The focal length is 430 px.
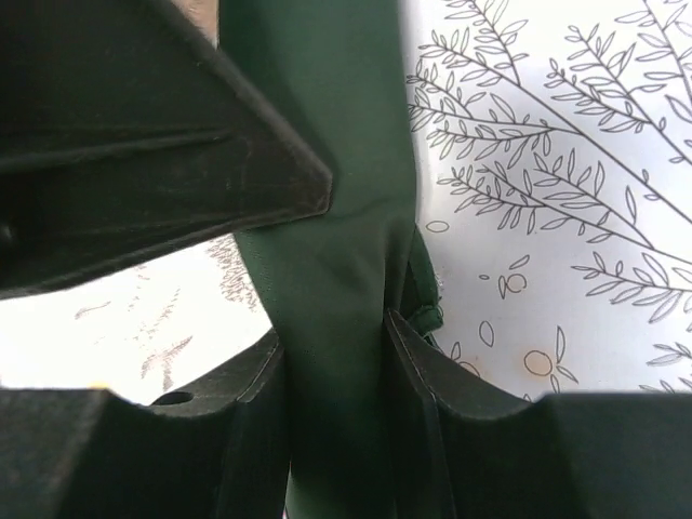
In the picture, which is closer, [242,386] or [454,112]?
[242,386]

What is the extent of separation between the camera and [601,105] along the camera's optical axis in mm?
112

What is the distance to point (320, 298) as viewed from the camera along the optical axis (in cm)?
12.3

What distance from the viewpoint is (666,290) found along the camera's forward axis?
11.3cm

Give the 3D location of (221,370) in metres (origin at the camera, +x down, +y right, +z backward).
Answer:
(0.023, -0.027, -0.091)

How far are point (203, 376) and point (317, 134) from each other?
73 millimetres

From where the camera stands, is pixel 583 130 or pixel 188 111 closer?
pixel 188 111

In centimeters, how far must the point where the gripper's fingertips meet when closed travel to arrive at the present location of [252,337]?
5.9

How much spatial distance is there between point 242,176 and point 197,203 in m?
0.01

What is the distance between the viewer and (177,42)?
0.251ft

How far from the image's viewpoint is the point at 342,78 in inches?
4.82

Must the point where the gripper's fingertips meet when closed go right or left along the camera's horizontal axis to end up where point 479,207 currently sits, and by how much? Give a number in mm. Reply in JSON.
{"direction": "right", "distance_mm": 43}

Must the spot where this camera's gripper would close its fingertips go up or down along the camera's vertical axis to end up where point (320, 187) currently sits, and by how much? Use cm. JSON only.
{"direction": "up", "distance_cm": 3.9}

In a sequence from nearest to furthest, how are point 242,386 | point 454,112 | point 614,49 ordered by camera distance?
point 242,386, point 614,49, point 454,112

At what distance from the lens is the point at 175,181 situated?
0.294ft

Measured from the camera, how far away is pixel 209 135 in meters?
0.09

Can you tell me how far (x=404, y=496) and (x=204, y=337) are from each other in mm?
138

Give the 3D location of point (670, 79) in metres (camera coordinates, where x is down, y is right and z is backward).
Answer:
(-0.046, 0.081, -0.104)

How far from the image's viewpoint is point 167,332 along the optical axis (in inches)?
8.59

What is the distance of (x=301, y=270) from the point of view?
123 millimetres

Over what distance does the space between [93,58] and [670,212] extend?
0.14 m

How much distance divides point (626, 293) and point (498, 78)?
0.07 m

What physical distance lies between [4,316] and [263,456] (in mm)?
321

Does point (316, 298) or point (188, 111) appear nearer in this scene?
point (188, 111)

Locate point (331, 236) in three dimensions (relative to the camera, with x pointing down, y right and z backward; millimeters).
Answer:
(-8, -4, -124)

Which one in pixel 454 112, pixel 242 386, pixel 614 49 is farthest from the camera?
pixel 454 112

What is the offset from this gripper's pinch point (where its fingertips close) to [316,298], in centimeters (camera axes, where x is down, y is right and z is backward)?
(-0.9, -0.7, 2.7)
